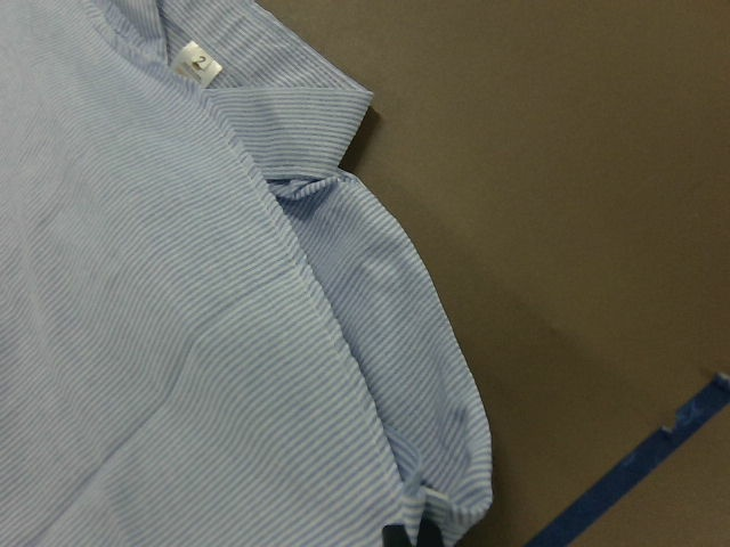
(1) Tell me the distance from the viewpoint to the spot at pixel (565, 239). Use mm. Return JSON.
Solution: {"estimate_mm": 228}
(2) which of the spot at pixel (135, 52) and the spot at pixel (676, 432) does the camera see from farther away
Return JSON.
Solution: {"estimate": "spot at pixel (135, 52)"}
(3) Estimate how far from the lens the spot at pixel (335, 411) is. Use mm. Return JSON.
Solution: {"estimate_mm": 176}
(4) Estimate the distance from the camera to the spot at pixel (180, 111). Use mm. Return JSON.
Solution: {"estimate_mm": 248}
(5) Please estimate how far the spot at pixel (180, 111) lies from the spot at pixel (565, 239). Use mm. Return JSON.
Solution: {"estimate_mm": 185}
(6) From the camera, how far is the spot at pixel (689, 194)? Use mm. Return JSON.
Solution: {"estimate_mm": 226}
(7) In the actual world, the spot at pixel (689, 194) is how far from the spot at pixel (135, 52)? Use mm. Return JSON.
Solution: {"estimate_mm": 268}
